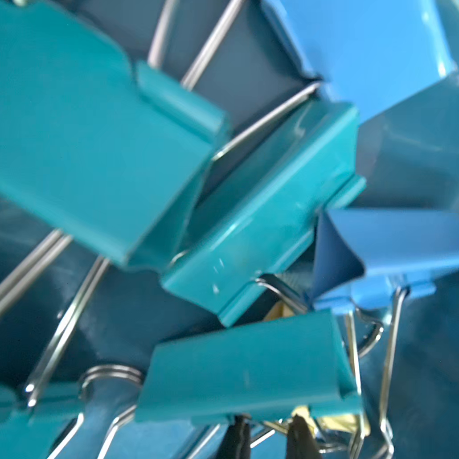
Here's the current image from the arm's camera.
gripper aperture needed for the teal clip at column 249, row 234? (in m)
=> About 0.025 m.
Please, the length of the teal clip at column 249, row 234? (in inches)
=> About 2.1 in.
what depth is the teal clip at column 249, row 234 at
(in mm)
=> About 65 mm.
